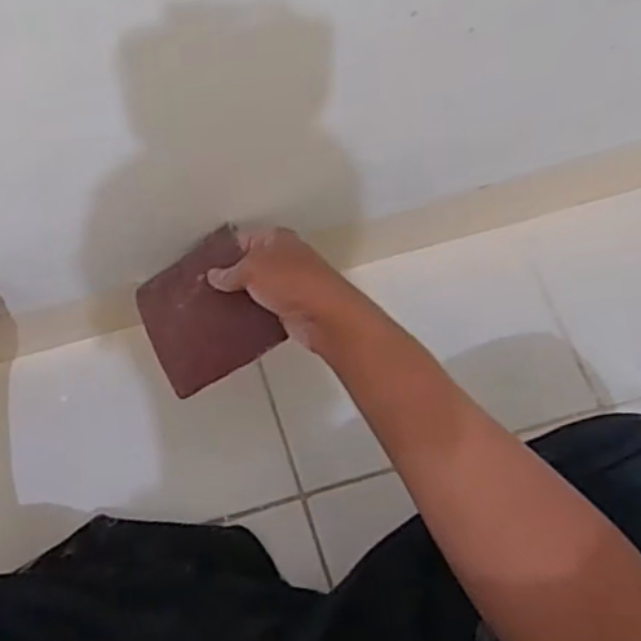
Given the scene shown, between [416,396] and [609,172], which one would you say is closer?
[416,396]

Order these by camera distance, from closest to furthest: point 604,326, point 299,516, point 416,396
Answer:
1. point 416,396
2. point 299,516
3. point 604,326

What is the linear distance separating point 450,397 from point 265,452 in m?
0.28

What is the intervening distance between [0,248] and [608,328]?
0.59 metres

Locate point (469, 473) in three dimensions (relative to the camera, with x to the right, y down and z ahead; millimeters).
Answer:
(84, 89, 443)

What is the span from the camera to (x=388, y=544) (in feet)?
1.69

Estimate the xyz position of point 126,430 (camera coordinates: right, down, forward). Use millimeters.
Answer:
(-191, 108, 688)

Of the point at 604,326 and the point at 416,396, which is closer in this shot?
the point at 416,396

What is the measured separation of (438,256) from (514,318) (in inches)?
3.98

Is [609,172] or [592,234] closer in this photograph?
[609,172]

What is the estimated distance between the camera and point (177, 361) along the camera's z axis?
56.3 cm

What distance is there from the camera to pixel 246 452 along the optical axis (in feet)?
2.27

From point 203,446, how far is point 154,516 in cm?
7.9

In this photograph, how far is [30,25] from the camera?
488 millimetres

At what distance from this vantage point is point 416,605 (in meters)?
0.50

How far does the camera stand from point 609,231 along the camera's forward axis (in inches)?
31.90

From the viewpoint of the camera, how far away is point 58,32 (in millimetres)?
500

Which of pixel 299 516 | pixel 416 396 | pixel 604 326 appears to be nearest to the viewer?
pixel 416 396

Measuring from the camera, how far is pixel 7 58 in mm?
486

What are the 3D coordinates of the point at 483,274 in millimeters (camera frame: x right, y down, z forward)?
(167, -49, 800)

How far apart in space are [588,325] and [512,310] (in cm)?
7.4

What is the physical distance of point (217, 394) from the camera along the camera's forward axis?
707 millimetres

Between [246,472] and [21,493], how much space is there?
0.21 meters
